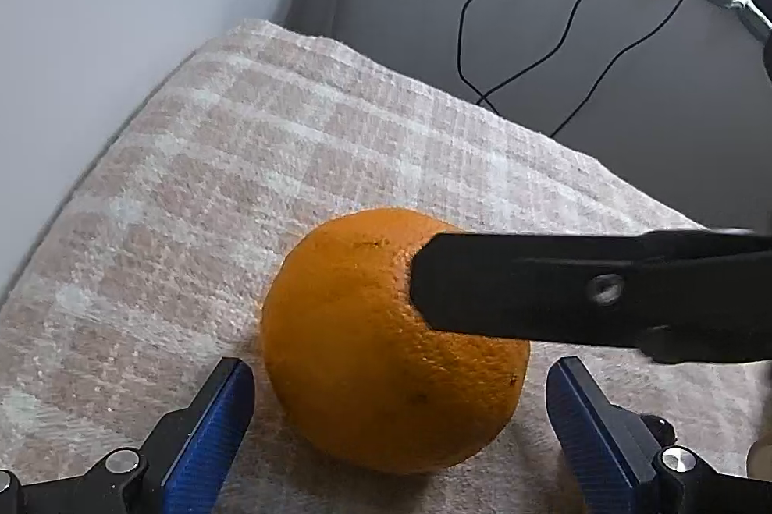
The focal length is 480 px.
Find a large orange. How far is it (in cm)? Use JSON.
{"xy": [390, 342], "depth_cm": 9.8}
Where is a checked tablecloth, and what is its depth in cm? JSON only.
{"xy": [332, 155], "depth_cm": 20.7}
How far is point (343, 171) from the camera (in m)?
0.20
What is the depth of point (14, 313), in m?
0.11
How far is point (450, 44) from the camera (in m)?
0.52
